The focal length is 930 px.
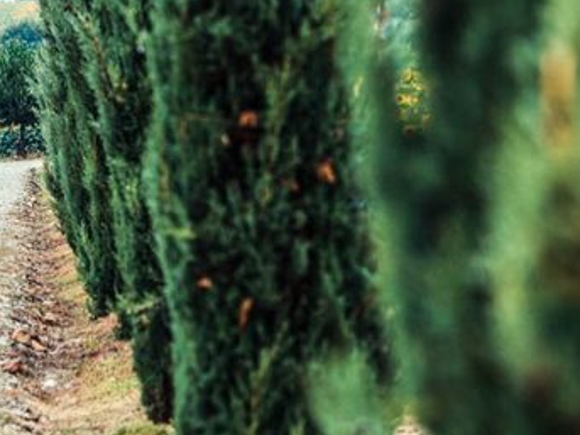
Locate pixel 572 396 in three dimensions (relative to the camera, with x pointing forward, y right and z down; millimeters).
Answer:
(1404, 411, 260)

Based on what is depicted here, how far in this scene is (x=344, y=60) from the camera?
3432 mm

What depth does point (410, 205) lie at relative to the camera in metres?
1.82

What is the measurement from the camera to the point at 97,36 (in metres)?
6.93

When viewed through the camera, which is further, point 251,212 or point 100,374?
point 100,374

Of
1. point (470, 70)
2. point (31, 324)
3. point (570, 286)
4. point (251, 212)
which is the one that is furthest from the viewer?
point (31, 324)

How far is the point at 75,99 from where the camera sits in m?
9.50

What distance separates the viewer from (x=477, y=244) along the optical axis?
5.73ft

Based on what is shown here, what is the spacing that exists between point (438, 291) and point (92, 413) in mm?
6216

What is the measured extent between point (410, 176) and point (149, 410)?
4.69m

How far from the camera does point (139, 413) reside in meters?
7.27

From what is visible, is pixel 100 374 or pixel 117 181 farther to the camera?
pixel 100 374

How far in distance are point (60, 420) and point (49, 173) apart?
27.0 feet

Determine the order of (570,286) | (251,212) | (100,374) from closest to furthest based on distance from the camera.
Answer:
(570,286) < (251,212) < (100,374)

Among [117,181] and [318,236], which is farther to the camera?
[117,181]

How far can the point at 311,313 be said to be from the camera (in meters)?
3.50

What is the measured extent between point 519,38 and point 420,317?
0.56m

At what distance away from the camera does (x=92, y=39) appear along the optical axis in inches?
273

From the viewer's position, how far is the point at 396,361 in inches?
139

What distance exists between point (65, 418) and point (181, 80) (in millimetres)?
4686

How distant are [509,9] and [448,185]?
34cm

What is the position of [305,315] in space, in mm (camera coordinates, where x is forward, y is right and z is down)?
(3510, 55, 364)

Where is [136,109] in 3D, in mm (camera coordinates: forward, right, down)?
(6295, -1050, -738)
